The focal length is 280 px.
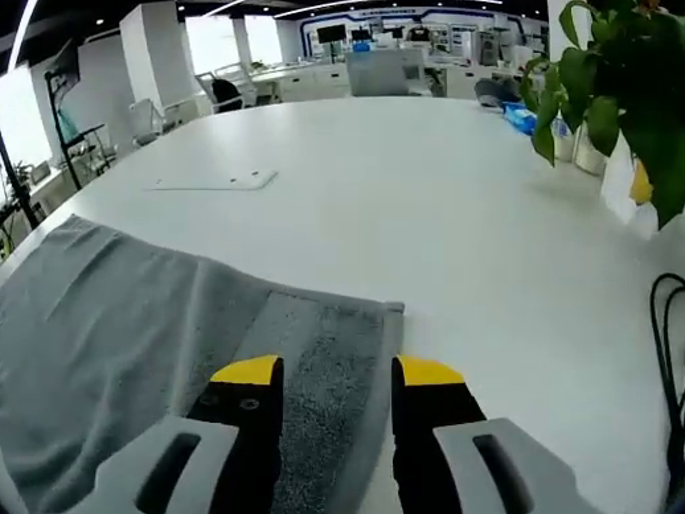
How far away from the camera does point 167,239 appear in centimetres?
27.6

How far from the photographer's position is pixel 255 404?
0.075m

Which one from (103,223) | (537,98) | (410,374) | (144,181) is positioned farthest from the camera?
(144,181)

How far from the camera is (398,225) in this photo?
0.254 m

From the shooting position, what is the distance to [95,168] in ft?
5.644

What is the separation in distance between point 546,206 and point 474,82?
2.299m

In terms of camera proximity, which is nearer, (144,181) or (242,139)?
(144,181)

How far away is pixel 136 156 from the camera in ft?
2.194

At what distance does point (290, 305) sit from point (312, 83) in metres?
2.666

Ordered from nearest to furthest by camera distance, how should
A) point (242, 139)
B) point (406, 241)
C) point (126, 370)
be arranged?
point (126, 370) → point (406, 241) → point (242, 139)

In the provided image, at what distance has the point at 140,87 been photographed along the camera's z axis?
2.901 m

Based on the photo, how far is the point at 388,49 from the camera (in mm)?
1790

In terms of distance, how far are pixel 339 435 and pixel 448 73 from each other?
2576mm

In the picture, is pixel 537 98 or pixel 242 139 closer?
pixel 537 98

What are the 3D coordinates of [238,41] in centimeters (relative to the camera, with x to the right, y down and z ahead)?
(-229.6, -478.1, 452.9)

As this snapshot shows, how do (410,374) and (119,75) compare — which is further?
(119,75)

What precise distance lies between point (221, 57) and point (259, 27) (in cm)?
123.0

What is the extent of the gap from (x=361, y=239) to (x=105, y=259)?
1.026 ft

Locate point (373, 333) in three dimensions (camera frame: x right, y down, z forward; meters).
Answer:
(0.020, 0.048, 0.171)

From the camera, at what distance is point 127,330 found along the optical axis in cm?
17.7

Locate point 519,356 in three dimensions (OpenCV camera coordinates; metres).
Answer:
(0.111, 0.065, 0.143)

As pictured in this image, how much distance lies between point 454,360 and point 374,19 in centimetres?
658.1

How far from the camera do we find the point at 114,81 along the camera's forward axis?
2.737 meters
